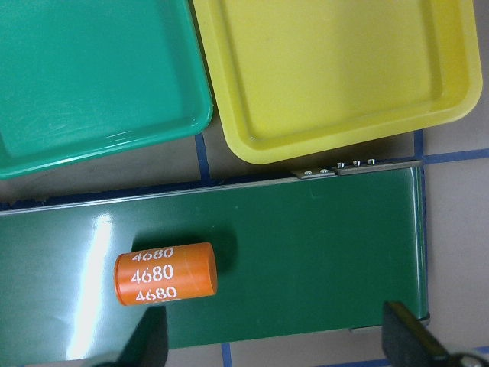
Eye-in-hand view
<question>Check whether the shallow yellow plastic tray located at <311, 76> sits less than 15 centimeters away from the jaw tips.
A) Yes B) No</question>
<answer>B</answer>
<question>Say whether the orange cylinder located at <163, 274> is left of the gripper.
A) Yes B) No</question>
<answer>A</answer>
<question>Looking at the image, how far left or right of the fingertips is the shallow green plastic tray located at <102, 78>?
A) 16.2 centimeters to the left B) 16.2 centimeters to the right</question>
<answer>A</answer>
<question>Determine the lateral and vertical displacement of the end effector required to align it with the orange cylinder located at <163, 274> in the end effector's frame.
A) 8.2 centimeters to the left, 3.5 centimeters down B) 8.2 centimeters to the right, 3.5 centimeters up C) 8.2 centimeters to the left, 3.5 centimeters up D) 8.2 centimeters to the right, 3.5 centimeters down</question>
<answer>A</answer>
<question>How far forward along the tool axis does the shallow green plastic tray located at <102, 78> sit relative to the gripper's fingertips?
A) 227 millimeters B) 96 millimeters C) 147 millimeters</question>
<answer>A</answer>
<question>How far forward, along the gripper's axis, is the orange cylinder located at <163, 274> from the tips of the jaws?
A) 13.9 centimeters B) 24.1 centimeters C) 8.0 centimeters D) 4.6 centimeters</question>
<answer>A</answer>
